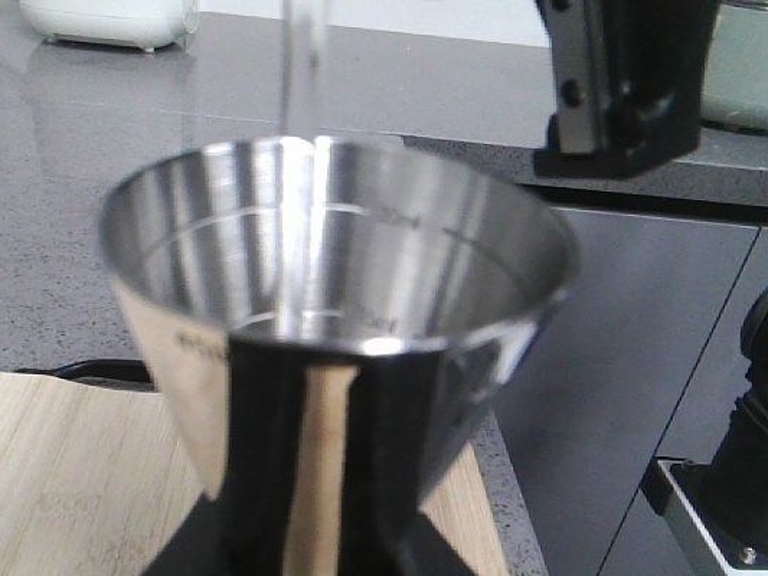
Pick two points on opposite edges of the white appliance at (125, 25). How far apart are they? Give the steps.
Actual span ≈ 20.2 cm
Edges: (33, 25), (196, 25)
Span in pixels = 196 − 33 = 163 px
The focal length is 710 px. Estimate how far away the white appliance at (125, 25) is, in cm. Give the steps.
Depth = focal length × actual span ÷ span in pixels = 710 × 20.2 ÷ 163 = 88.0 cm
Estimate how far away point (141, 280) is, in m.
0.08
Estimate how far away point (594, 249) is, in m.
0.81
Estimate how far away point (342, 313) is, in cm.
10.2
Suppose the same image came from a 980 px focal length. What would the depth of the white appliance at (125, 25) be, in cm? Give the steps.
Depth = focal length × actual span ÷ span in pixels = 980 × 20.2 ÷ 163 = 121.4 cm
